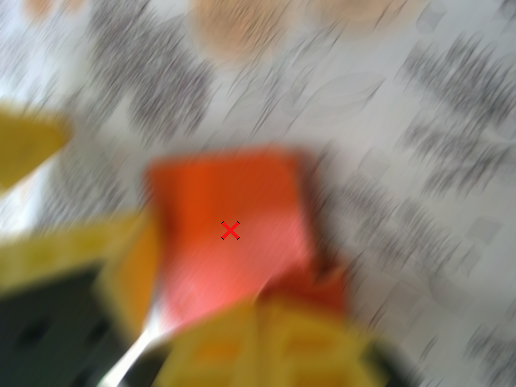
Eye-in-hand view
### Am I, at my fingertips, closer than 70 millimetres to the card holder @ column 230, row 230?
Yes.

